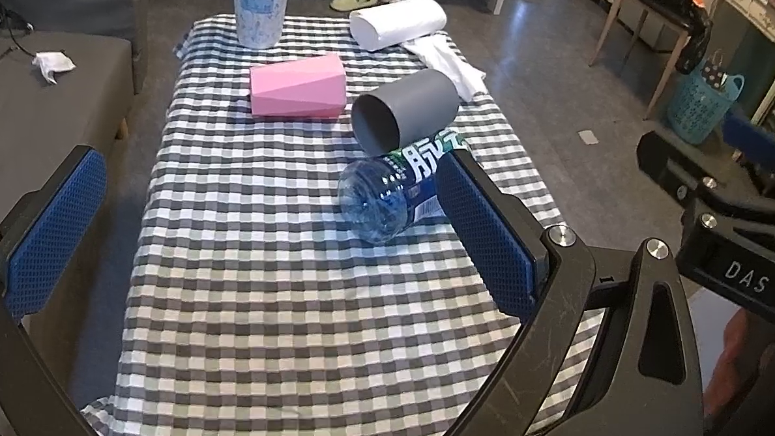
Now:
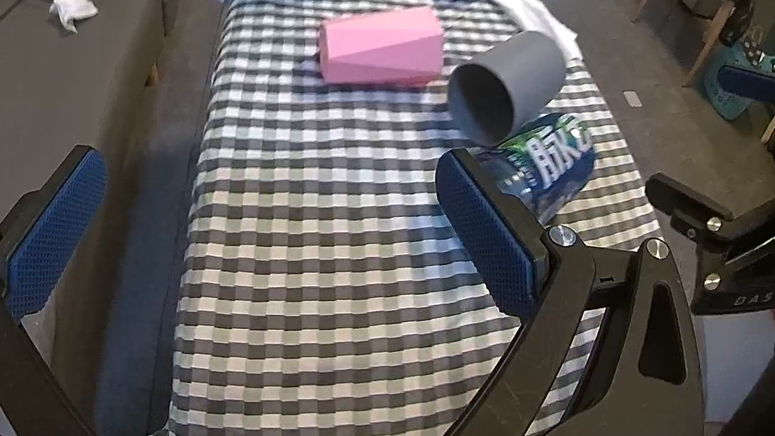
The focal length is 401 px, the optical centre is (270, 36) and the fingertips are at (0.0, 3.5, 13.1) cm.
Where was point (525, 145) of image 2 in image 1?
[401, 151]
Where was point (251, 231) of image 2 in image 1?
[188, 218]
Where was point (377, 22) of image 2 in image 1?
[292, 66]
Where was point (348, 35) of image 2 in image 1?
[268, 77]
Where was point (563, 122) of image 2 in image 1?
[442, 135]
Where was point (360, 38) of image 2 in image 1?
[278, 78]
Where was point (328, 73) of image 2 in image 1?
[254, 108]
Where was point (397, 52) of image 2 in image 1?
[308, 89]
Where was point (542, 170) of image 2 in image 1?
[415, 169]
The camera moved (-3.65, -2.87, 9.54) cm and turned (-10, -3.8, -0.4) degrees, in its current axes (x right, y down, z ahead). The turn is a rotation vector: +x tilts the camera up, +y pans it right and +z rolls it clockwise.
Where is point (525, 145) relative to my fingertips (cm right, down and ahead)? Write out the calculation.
Match in image 1: (401, 151)
Lens distortion: too large to triangulate
Depth: about 21.2 cm
Right of the camera: about 16.3 cm
Down from the camera: about 6.9 cm
From the fingertips = (right, down, depth) - fingertips = (16.3, 6.9, 21.2) - (0.0, 3.5, 13.1) = (16.3, 3.4, 8.1) cm
Between the fingers? no
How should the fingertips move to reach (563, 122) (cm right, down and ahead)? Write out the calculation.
Match in image 1: (442, 135)
Lens distortion: too large to triangulate
Depth: about 22.2 cm
Right of the camera: about 20.6 cm
Down from the camera: about 6.0 cm
From the fingertips = (right, down, depth) - fingertips = (20.6, 6.0, 22.2) - (0.0, 3.5, 13.1) = (20.6, 2.5, 9.1) cm
Between the fingers? no
